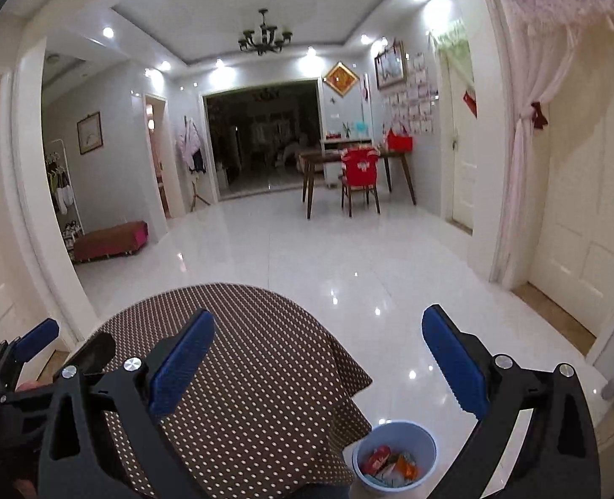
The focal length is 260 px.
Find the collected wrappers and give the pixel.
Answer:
[391, 467]

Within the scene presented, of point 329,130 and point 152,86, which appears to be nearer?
point 152,86

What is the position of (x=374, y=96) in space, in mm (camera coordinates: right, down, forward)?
(1158, -2651, 3866)

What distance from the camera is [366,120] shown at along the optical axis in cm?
447.6

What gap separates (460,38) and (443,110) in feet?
2.920

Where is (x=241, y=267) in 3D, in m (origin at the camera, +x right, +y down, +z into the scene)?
(-0.598, 0.165, 2.329)

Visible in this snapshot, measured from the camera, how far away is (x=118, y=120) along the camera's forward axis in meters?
2.565

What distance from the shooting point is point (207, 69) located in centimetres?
378.9

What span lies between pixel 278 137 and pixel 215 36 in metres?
2.717

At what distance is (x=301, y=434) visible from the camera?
264mm

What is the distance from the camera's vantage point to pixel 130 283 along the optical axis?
7.241 feet

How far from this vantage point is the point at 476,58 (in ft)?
3.668

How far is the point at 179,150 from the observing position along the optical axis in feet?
13.627

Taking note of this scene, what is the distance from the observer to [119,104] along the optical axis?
2483mm

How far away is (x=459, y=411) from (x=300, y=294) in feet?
4.272

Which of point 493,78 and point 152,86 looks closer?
point 493,78

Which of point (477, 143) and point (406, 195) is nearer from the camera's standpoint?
point (477, 143)

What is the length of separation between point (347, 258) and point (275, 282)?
658mm

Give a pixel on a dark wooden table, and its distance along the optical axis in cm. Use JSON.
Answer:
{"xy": [317, 161], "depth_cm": 316.4}
